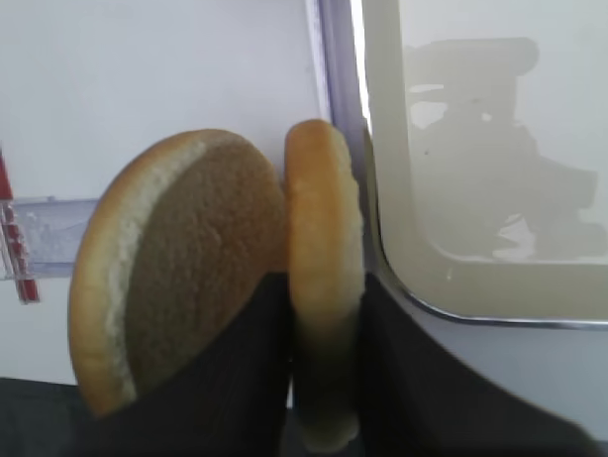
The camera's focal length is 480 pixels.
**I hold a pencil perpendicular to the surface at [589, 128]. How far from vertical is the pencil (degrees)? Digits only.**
0

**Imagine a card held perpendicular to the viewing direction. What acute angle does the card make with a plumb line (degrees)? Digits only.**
64

